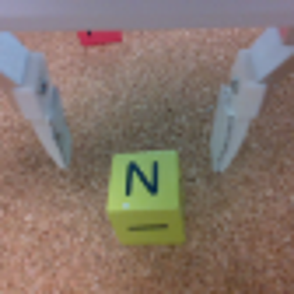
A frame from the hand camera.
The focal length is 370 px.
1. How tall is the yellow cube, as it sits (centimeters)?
3.6
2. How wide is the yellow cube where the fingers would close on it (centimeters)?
3.3
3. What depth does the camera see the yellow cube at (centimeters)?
17.4
